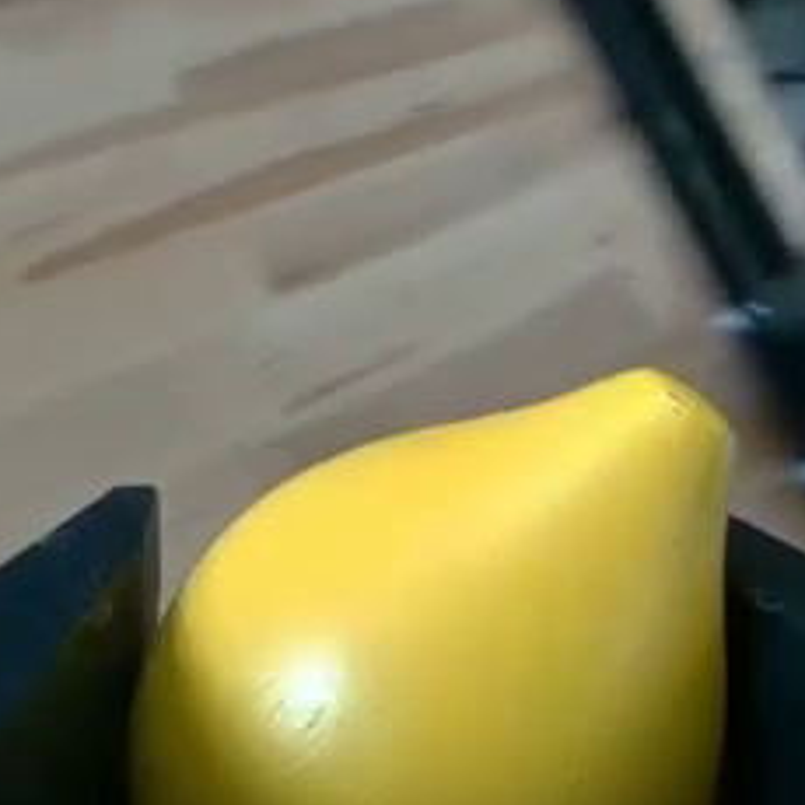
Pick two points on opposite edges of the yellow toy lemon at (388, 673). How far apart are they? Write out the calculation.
Real size: about 4.4 cm
Opposite edges: (145, 673), (726, 673)
Size in pixels = 726 - 145 = 581 px
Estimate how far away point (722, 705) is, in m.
0.084
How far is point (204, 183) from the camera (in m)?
0.503
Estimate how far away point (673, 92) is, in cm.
74.1
